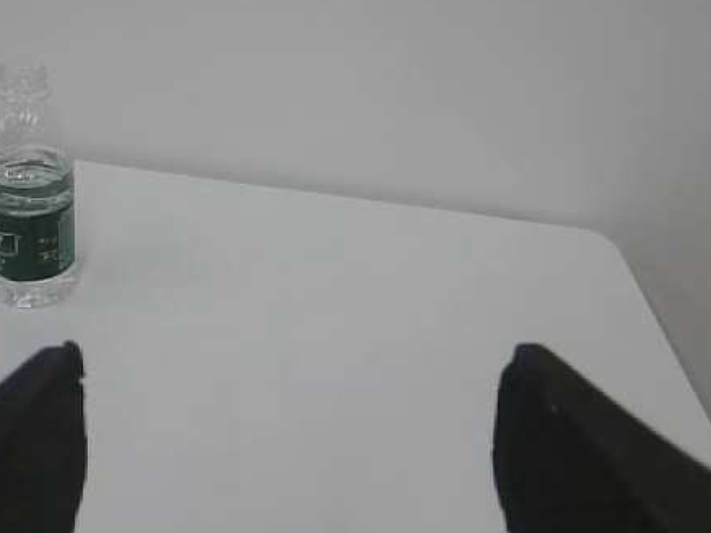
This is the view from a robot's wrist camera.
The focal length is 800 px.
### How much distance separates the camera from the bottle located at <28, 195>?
approx. 0.508 m

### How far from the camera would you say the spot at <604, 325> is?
approx. 0.656 m

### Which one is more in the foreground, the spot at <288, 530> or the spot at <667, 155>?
the spot at <288, 530>

